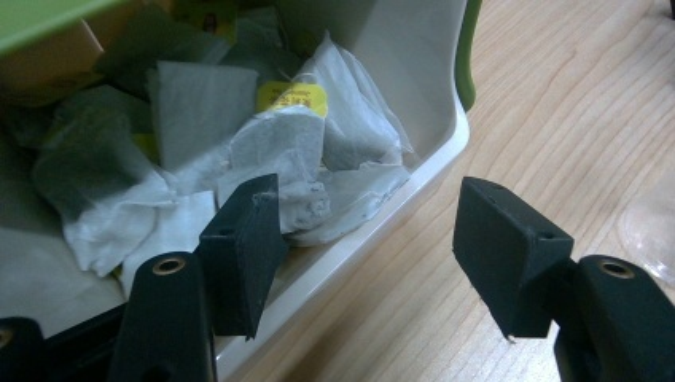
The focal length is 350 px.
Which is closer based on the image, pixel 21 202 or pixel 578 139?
pixel 21 202

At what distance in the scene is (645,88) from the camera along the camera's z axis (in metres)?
0.224

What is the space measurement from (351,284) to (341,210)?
2.45 inches

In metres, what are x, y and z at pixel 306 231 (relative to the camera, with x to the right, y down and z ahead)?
(-0.009, 0.013, 0.109)

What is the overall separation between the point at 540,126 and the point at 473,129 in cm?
4.1

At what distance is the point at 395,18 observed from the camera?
122 mm

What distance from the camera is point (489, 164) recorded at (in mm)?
193

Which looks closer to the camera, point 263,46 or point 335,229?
point 335,229

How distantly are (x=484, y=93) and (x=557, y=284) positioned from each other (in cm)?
18.0

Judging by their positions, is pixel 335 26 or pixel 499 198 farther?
pixel 335 26

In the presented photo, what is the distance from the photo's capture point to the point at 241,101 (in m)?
0.123

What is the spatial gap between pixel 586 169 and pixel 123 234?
0.734 feet

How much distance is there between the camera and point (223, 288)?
0.070 meters

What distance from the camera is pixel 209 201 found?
114 mm

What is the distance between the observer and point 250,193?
0.280ft

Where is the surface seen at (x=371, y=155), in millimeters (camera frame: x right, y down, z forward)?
(14, -14, 134)

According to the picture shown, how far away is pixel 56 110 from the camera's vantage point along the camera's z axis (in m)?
0.124
